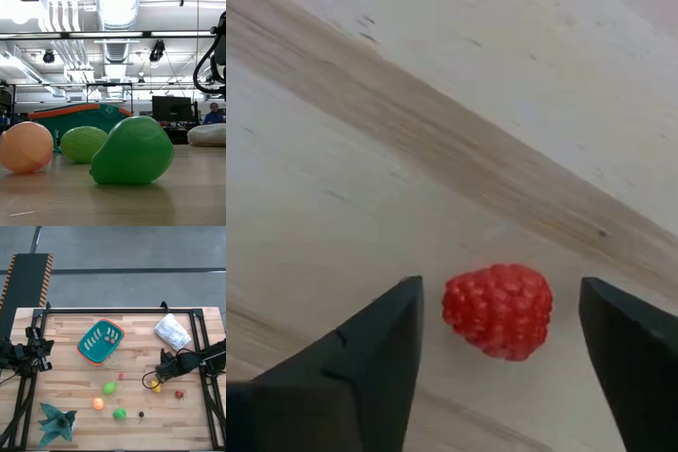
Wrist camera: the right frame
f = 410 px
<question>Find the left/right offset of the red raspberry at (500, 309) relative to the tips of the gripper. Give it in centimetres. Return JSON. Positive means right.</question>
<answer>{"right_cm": -0.4}</answer>
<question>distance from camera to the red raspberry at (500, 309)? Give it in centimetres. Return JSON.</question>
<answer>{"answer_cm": 10.0}</answer>
